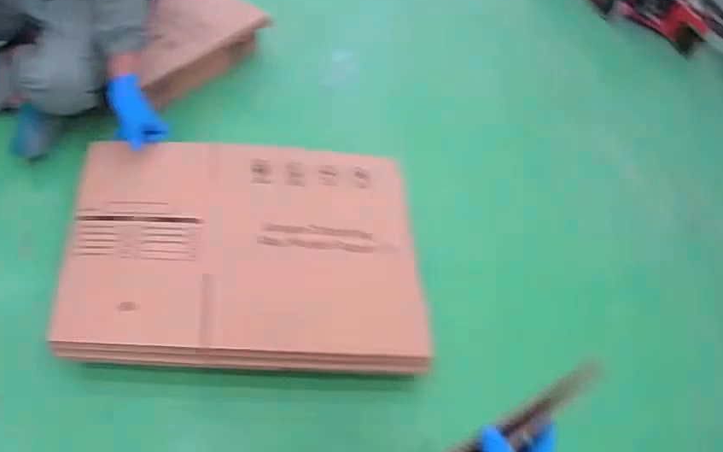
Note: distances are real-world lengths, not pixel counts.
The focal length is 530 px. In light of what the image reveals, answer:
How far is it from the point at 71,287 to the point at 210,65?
26.12 inches

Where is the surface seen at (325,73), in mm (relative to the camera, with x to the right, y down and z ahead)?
(-74, -385, 1293)

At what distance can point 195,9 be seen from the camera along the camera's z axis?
1.152 metres

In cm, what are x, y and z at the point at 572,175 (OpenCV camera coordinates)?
(72.4, -19.4, 168.5)

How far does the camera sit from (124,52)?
2.847 feet

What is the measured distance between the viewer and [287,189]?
0.941 m

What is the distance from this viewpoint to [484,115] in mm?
1538

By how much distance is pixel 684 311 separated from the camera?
1.642m

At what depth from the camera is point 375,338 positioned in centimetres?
82.3

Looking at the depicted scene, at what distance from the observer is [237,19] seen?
1.198m

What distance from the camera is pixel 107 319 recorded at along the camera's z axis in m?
0.704

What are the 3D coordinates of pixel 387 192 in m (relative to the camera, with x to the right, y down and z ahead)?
(0.051, -0.064, 1.015)

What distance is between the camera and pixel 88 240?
2.513 feet

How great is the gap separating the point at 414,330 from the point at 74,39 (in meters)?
0.829
